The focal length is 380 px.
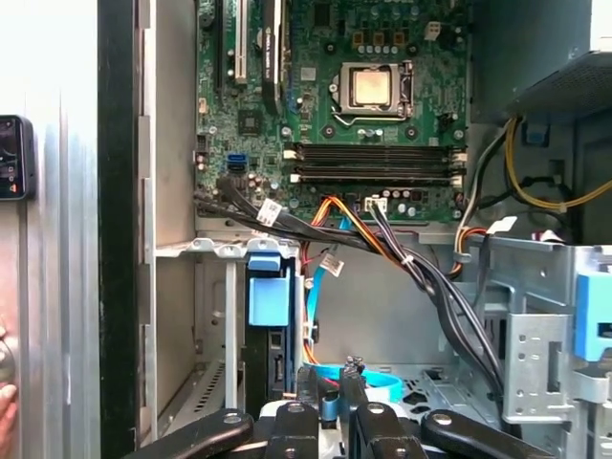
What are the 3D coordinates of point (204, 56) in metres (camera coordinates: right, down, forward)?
(-0.091, -0.159, 0.337)

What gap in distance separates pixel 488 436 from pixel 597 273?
148 mm

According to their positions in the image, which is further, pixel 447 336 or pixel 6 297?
pixel 6 297

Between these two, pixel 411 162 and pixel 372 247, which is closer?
pixel 372 247

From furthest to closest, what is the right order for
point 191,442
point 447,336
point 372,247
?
point 372,247
point 447,336
point 191,442

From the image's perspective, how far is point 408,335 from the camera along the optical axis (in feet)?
1.208

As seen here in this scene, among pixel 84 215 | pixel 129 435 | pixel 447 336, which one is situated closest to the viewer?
pixel 129 435

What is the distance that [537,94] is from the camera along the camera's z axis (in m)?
0.269

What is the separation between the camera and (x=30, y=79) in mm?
354

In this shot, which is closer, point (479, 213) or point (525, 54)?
point (525, 54)

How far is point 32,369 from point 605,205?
54.0 centimetres

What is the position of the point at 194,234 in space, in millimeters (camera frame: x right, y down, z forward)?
(-102, 1, 347)

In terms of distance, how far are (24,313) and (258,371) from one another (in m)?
0.289

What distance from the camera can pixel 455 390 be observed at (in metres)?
0.338

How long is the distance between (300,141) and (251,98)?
0.059m

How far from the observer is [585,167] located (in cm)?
33.5

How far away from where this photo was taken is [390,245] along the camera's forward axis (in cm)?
29.2

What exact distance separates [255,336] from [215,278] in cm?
16.0

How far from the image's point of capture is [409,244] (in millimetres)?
354

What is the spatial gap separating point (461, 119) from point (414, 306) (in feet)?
0.592

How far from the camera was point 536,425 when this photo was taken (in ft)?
0.729

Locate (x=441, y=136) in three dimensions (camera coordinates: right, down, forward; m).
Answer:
(0.123, -0.089, 0.342)

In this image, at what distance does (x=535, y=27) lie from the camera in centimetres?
25.0
